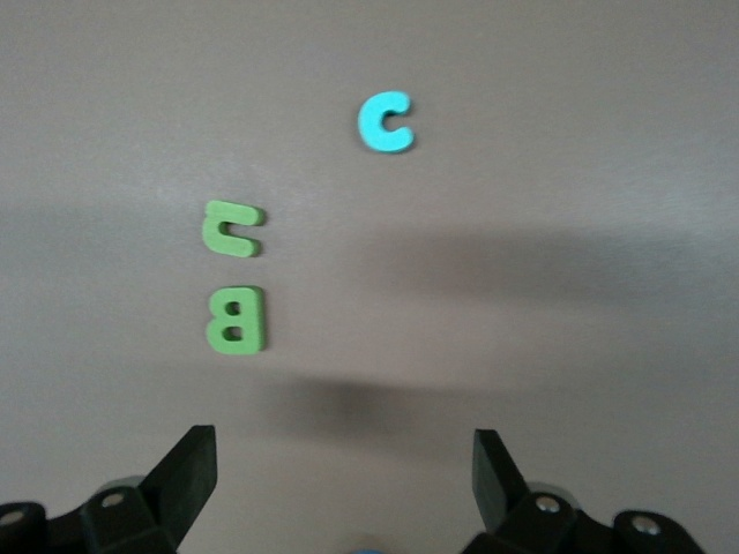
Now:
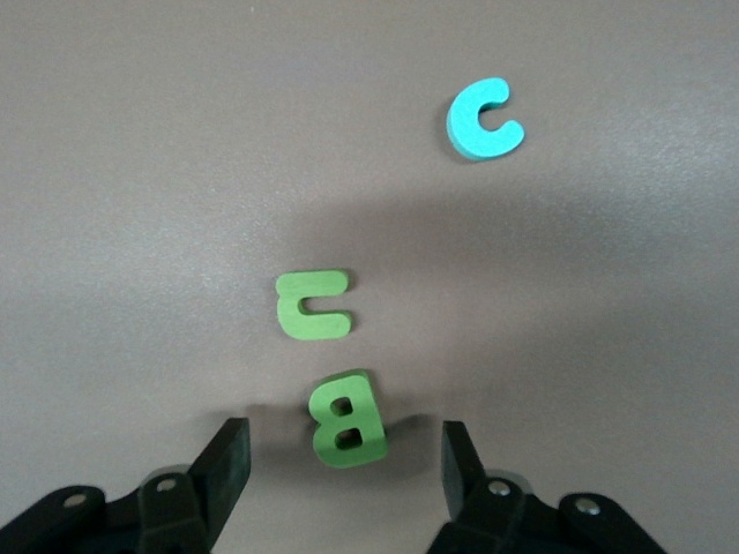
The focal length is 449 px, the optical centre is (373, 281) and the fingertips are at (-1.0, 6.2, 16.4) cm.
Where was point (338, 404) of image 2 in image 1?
[231, 306]
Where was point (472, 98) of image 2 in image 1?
[379, 104]
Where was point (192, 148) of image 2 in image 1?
[171, 89]
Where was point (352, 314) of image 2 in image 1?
[256, 243]
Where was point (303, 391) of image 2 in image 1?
[208, 290]
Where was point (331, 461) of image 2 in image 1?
[217, 346]
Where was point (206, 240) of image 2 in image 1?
[165, 162]
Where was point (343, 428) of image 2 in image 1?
[231, 325]
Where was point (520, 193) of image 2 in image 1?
[402, 184]
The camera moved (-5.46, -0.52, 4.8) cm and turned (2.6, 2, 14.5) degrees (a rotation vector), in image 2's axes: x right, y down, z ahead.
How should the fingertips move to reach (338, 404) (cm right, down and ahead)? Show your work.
Same point in image 1: (231, 306)
Lens distortion: small
Without the rotation = (231, 306) rotated by (-2.6, -2, -14.5) degrees = (227, 364)
Shift in x = 227 − 338 = -111 px
Pixels from centre = 227 − 373 = -146 px
Depth = (focal length × move right − pixels from centre × move ahead) / shift = (449 × (-5.46) − (-146) × 4.8) / (-111) = (-2451.54 − (-700.8)) / (-111) = -1750.74 / (-111) = 15.8 cm
Right of the camera = (x − centre x) × depth / focal length = (338 − 373) × 15.8 / 449 = -1.2 cm
Down from the camera = (y − centre y) × depth / focal length = (404 − 281) × 15.8 / 449 = 4.3 cm
From the fingertips = (right, down, depth) − fingertips = (-1.2, 4.3, 15.8) − (-1.0, 6.2, 16.4) = (-0.2, -1.9, -0.6) cm
Would the fingertips close on that exact spot? no
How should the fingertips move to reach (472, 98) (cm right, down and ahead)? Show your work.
Same point in image 1: (379, 104)
Lens distortion: small
Without the rotation = (379, 104) rotated by (-2.6, -2, -14.5) degrees = (322, 133)
Shift in x = 322 − 472 = -150 px
Pixels from centre = 322 − 373 = -51 px
Depth = (focal length × move right − pixels from centre × move ahead) / shift = (449 × (-5.46) − (-51) × 4.8) / (-150) = (-2451.54 − (-244.8)) / (-150) = -2206.74 / (-150) = 14.7 cm
Right of the camera = (x − centre x) × depth / focal length = (472 − 373) × 14.7 / 449 = 3.2 cm
Down from the camera = (y − centre y) × depth / focal length = (98 − 281) × 14.7 / 449 = -6.0 cm
From the fingertips = (right, down, depth) − fingertips = (3.2, -6.0, 14.7) − (-1.0, 6.2, 16.4) = (4.2, -12.2, -1.7) cm
Would the fingertips close on that exact spot? no
